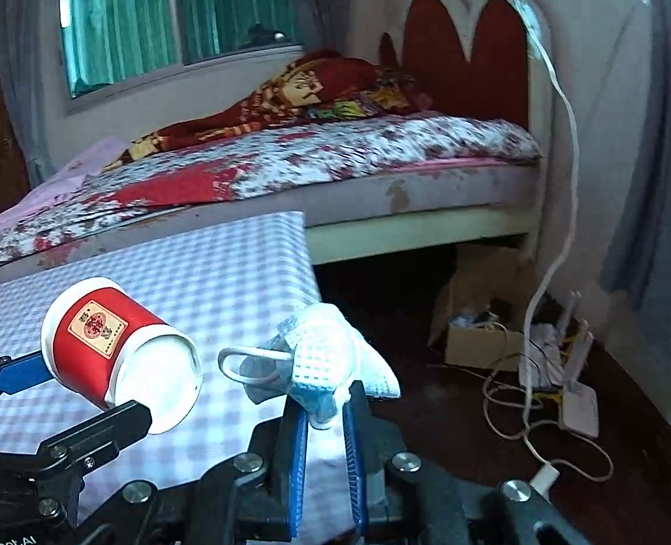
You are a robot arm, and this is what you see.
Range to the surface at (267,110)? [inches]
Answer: about 59.1 in
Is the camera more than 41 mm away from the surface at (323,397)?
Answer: yep
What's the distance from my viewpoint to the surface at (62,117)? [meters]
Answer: about 1.672 m
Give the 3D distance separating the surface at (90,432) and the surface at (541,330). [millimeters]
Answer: about 1036 mm
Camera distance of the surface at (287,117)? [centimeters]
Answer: about 147.6 cm
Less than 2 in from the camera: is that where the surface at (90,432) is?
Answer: nope
